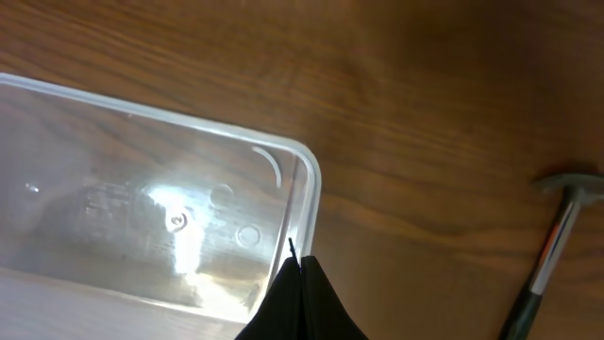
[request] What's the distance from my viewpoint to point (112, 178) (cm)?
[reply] 24.6 centimetres
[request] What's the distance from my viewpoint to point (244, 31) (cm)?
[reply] 22.7 centimetres
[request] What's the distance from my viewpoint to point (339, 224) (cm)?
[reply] 25.1 centimetres
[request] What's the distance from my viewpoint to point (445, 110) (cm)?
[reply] 23.5 centimetres
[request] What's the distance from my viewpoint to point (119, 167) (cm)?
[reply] 24.5 centimetres
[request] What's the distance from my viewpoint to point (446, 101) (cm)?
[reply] 23.4 centimetres
